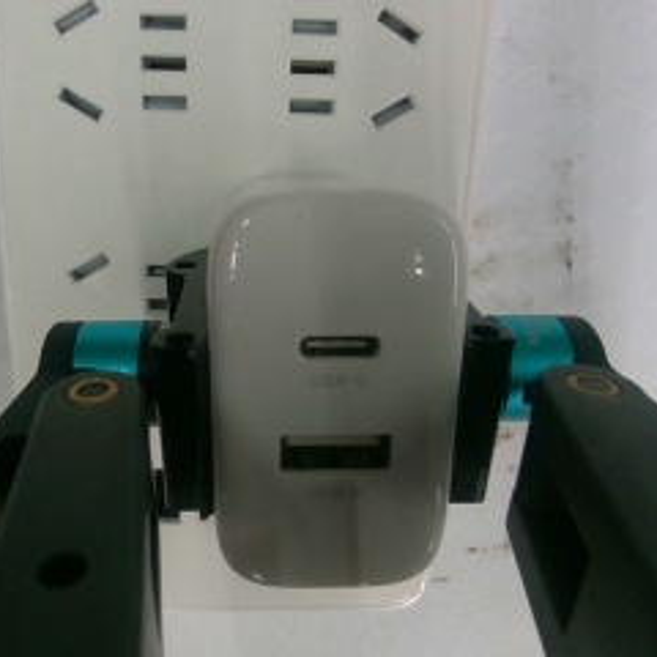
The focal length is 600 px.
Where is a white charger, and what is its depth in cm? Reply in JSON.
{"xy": [338, 255], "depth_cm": 7.1}
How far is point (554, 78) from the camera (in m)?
0.131
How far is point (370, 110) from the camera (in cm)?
10.3
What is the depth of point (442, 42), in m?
0.101
